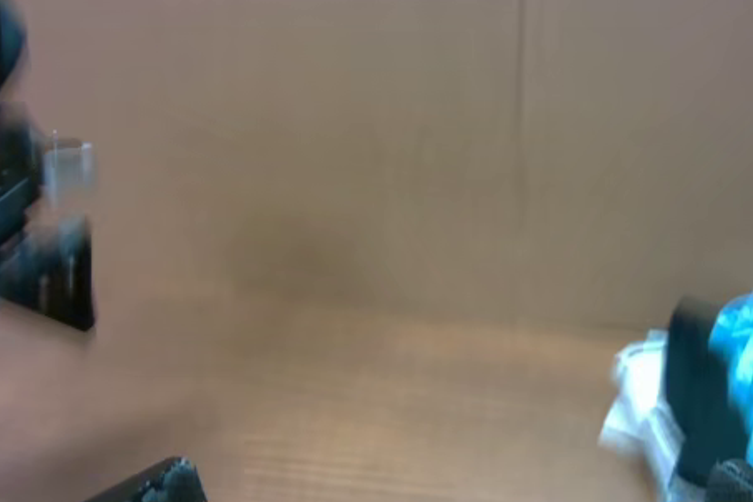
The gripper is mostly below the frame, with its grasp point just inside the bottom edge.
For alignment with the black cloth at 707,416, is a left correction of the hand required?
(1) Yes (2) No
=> 2
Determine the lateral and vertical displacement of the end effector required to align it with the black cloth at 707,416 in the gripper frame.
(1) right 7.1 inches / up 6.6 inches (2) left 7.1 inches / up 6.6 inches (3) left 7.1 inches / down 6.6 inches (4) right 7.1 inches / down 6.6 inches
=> 4
